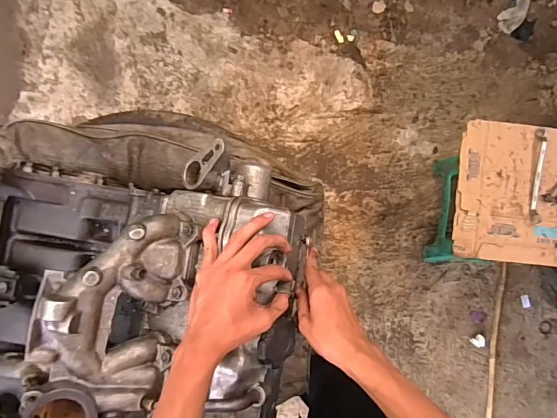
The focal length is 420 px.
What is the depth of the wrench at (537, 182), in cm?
87.3
